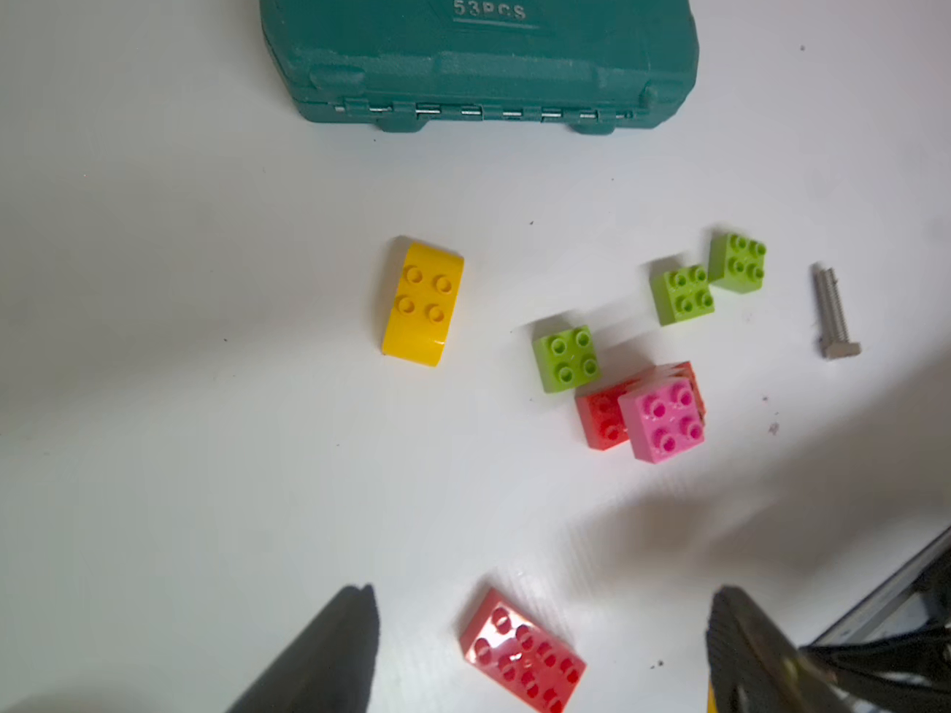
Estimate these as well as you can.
The yellow brick at (431,274) - right of the hand or not?

No.

How far forward along the gripper's axis does the yellow brick at (431,274) sit relative to the gripper's fingertips?

About 7.5 inches.

